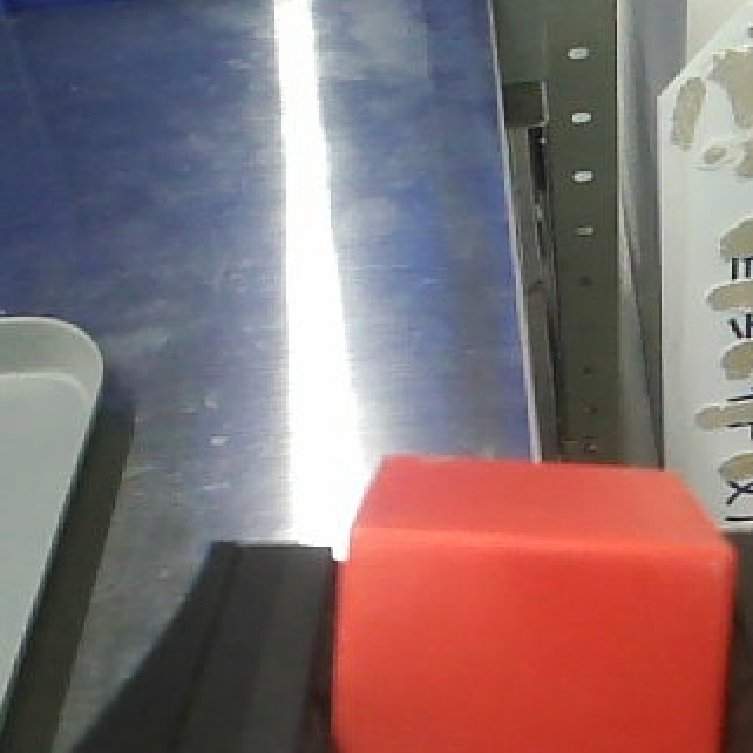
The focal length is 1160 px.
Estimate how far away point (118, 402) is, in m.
0.358
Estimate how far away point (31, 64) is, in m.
0.514
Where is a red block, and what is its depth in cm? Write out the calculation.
Pixel: (536, 611)
Edges: (337, 676), (721, 694)
Apparent span = √((721 − 337)² + (694 − 676)²) = 384 px
True span ≈ 3.1 cm
Depth = focal length × true span ÷ apparent span = 1160 × 3.1 ÷ 384 = 9.4 cm
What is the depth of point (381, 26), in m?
0.518
